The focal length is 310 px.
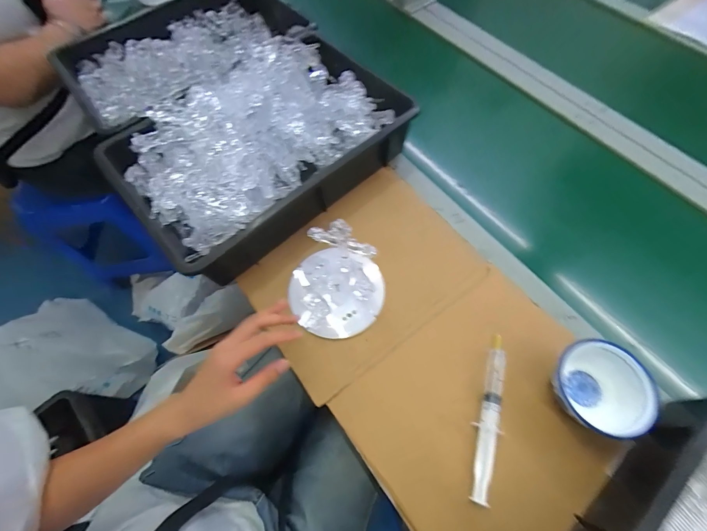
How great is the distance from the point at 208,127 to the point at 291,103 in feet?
0.429

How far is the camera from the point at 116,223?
0.980 m

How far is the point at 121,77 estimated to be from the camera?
0.598 m

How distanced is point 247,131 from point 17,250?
1.658 m

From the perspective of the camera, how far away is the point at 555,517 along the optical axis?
1.018ft

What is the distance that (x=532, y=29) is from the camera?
0.900 meters

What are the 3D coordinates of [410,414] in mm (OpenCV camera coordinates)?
(69, 178, 375)

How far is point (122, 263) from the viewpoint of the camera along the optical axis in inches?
45.69

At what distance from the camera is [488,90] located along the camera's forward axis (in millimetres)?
1011

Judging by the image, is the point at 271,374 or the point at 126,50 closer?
the point at 271,374

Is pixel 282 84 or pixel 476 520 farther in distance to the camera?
pixel 282 84

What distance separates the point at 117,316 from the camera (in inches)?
55.52

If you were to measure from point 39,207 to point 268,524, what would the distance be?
1.152 metres

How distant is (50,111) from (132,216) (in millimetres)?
351

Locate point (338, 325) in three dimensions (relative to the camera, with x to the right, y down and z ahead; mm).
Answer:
(-20, 81, 422)

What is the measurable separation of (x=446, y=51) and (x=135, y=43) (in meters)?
0.868

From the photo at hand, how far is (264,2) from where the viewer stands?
661mm

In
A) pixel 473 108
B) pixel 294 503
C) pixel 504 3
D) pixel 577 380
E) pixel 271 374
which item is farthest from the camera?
pixel 473 108

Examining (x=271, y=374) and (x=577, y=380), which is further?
(x=577, y=380)

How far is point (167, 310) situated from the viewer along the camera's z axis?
1073mm

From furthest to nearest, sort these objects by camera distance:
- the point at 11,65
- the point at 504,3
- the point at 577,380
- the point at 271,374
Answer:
the point at 504,3, the point at 11,65, the point at 577,380, the point at 271,374

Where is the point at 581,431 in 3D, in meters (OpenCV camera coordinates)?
(0.260, 0.189, 0.357)

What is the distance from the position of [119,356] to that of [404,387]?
104.9 cm
